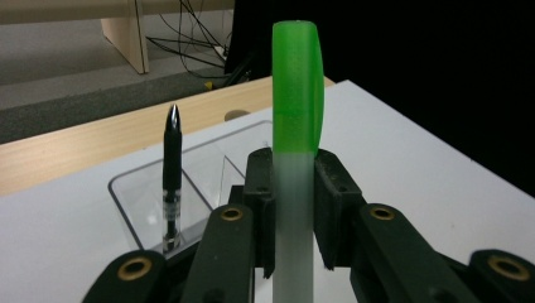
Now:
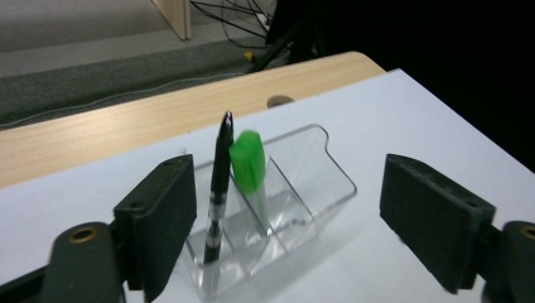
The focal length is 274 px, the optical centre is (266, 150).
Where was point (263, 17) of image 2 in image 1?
[220, 49]
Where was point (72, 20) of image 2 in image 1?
[18, 60]
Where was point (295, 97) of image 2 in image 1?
[252, 110]
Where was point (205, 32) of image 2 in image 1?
[163, 65]
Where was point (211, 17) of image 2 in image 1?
[169, 51]
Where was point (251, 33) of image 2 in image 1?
[210, 64]
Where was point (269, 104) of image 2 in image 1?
[226, 118]
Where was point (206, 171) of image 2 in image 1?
[156, 168]
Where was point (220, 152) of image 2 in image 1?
[168, 145]
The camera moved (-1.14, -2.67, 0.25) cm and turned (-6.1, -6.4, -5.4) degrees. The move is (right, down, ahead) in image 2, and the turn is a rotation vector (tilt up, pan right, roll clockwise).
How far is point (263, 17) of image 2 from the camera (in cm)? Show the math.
Match in image 1: (220, 49)
Lens distortion: small
With the camera's turn undone = (220, 49) rotated by (6.1, 6.4, 5.4) degrees = (261, 13)
Shift in y = 13 - 17 = -4 px, too small to triangulate
Depth ≈ 195.3 cm
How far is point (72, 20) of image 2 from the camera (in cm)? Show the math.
Match in image 1: (18, 60)
Lens distortion: small
With the camera's turn undone = (18, 60) rotated by (6.1, 6.4, 5.4) degrees = (70, 15)
Shift in y = 15 - 20 = -5 px, too small to triangulate
Depth ≈ 158.1 cm
